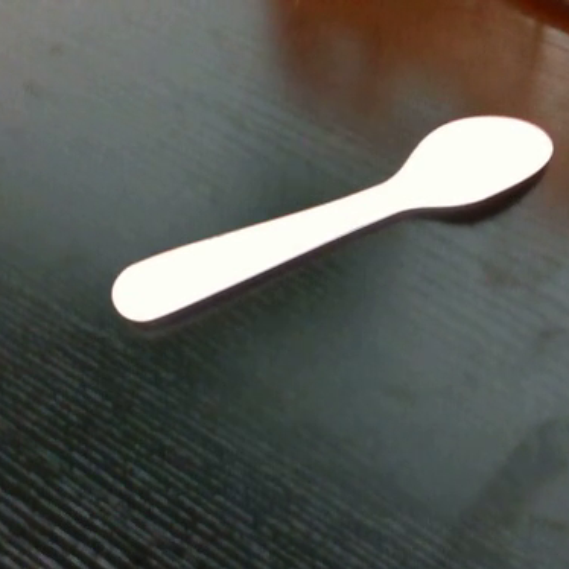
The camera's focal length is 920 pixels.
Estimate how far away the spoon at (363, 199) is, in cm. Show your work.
Actual span ≈ 16.3 cm
Edges: (113, 290), (545, 134)
Span in the image = √((545 - 113)² + (290 - 134)²) = 459 px
Distance = focal length · actual span / span in the image = 920 · 16.3 / 459 = 32.7 cm
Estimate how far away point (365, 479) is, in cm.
27.7
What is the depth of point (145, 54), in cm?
36.3
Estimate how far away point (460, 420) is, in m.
0.28
